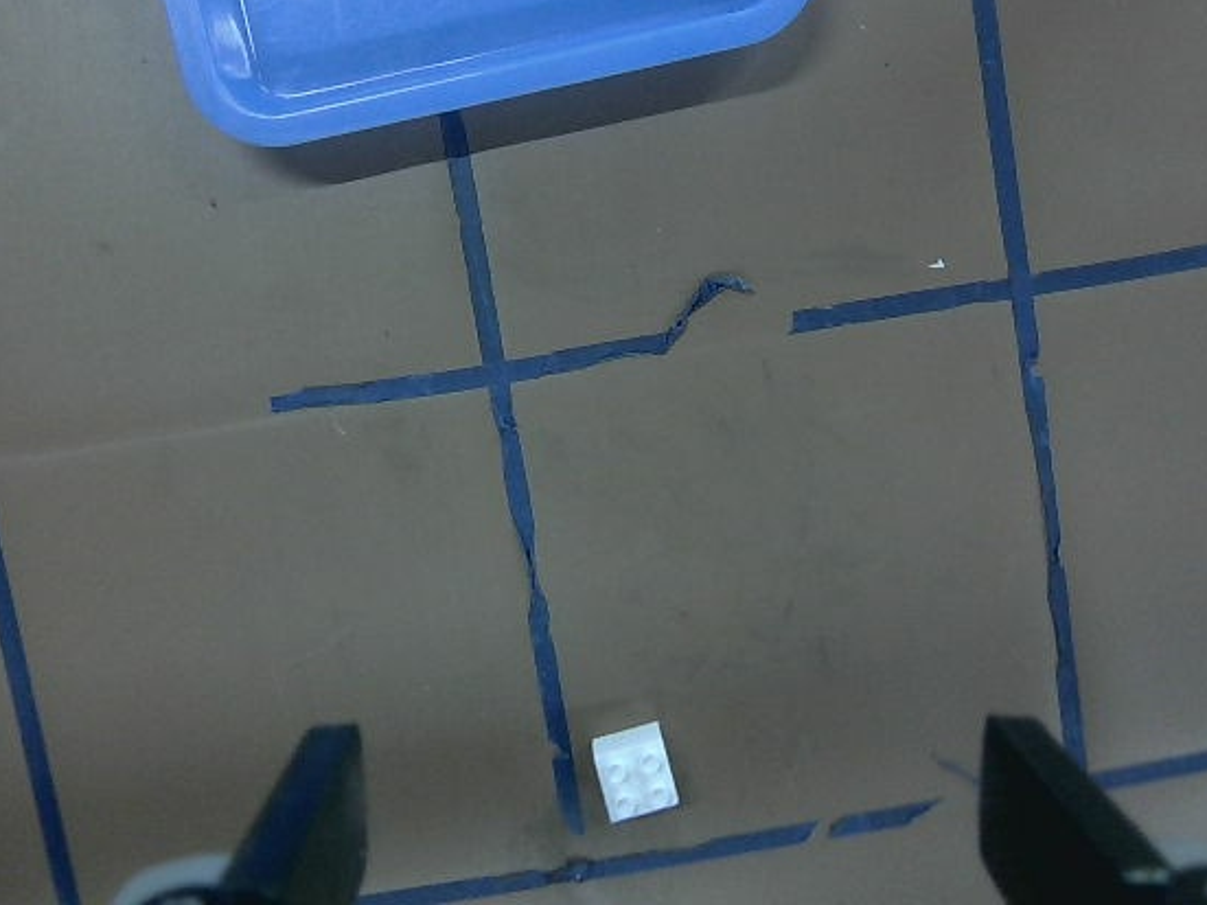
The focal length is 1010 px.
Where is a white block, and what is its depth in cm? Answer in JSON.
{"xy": [634, 763], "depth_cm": 45.2}
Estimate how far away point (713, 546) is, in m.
0.46
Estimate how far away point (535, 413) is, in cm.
45.7
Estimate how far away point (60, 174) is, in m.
0.45
